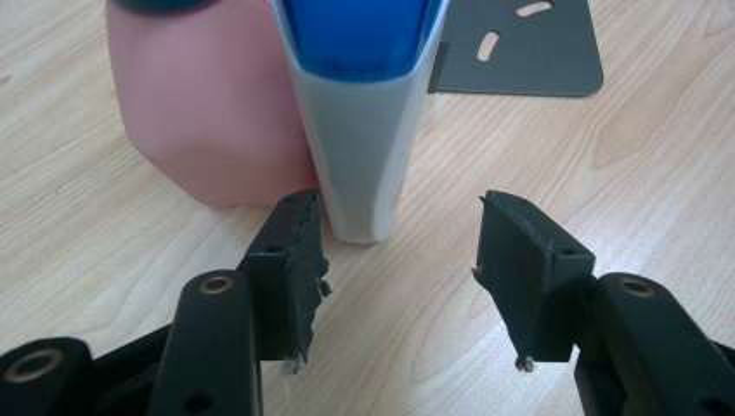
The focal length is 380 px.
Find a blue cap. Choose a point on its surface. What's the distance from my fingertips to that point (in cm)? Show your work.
Where the fingertips would meet: at (399, 233), depth ≈ 11.4 cm
Blue cap: at (357, 39), depth ≈ 5.8 cm
Forward = object depth - fingertip depth = 5.8 - 11.4 = -5.6 cm
Right of the fingertips ≈ -1.1 cm
Down from the fingertips ≈ -3.4 cm
Total distance = √(forward² + right² + down²) = √((-5.6)² + (-1.1)² + (-3.4)²) = 6.6 cm
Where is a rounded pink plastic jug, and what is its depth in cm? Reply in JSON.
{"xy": [203, 82], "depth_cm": 10.6}
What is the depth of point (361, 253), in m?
0.18
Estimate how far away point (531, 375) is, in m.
0.17
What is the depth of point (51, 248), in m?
0.18
